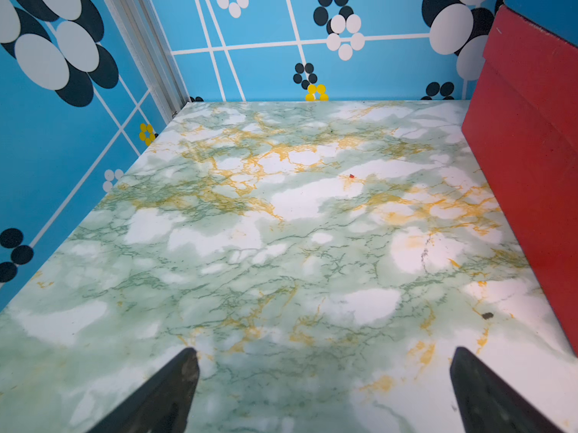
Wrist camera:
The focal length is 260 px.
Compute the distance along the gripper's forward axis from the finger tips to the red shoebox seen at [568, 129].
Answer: ~10.5 centimetres.
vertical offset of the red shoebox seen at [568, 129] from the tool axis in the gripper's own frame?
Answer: 6.0 centimetres up.
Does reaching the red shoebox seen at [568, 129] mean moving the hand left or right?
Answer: Right.
